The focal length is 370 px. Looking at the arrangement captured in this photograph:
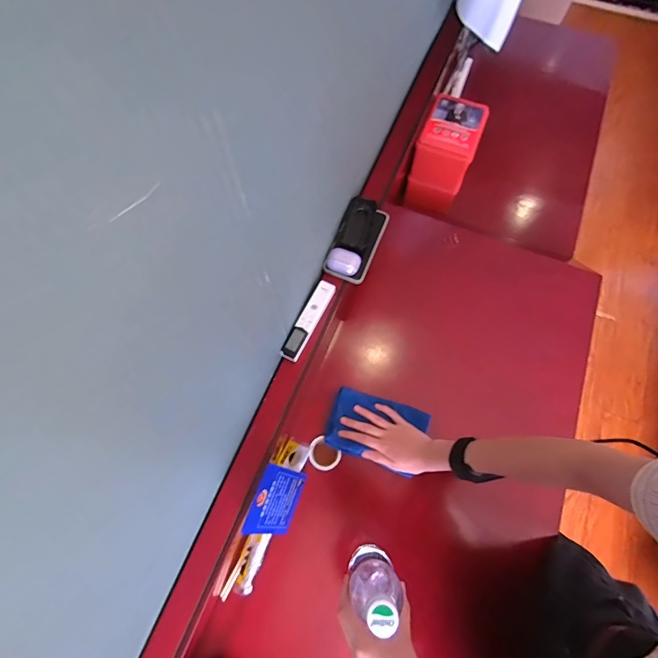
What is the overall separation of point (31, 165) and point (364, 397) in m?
0.903

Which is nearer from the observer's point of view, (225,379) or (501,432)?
(225,379)

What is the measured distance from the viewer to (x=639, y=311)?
1.545 m

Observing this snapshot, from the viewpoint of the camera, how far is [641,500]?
0.288m

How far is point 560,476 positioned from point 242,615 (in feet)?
1.939

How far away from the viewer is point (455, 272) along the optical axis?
858mm

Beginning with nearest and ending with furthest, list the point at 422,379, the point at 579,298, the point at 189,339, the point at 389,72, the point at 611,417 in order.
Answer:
1. the point at 189,339
2. the point at 579,298
3. the point at 422,379
4. the point at 389,72
5. the point at 611,417

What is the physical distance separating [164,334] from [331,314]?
0.980ft

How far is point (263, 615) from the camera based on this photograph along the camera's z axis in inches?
26.85

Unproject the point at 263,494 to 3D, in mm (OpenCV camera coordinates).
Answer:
(-97, 244, 551)

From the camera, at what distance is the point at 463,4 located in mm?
760

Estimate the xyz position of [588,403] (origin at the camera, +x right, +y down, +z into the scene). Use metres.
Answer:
(1.007, 0.291, 1.452)

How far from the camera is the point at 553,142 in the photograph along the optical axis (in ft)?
4.210

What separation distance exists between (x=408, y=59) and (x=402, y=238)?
0.591 meters

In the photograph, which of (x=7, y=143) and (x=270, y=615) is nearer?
(x=270, y=615)

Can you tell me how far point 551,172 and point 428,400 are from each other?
100.1cm

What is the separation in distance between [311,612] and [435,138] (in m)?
1.059

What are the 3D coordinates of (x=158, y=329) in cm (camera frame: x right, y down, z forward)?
(-30.3, 0.1, 66.3)

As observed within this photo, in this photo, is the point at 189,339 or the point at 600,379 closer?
the point at 189,339

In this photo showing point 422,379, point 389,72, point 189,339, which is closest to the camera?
point 189,339

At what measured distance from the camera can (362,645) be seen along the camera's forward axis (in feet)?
1.425

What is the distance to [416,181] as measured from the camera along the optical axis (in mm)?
979

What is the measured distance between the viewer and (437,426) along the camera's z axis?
2.945ft
